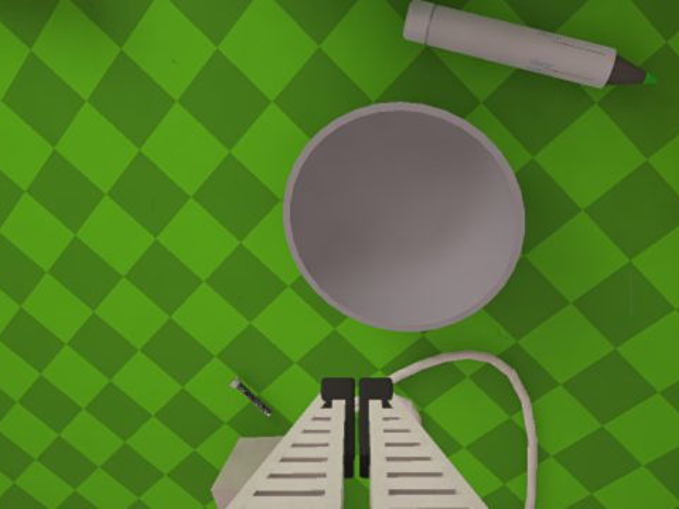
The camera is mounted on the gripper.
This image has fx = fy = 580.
> closer to camera: the bolt at pixel (251, 396) or the bowl at pixel (403, 217)?
the bowl
> closer to camera: the marker at pixel (519, 47) or the spot at pixel (674, 301)?
the marker at pixel (519, 47)
> closer to camera: the spot at pixel (21, 472) or the spot at pixel (256, 352)?
the spot at pixel (256, 352)
> closer to camera: the spot at pixel (637, 286) or the spot at pixel (186, 482)?
the spot at pixel (637, 286)
> closer to camera: the spot at pixel (454, 266) or the spot at pixel (621, 12)?
the spot at pixel (621, 12)
> If I drew a straight line from the spot at pixel (21, 472) to the marker at pixel (519, 47), how long would it be? Measure in cm.
39.2 cm
> The bolt at pixel (251, 396) to the bowl at pixel (403, 217), how far? Measure in cm.
13.4 cm
> Please estimate how far the spot at pixel (674, 301) lies from the spot at pixel (637, 286). Measure in cm.
1.8 cm
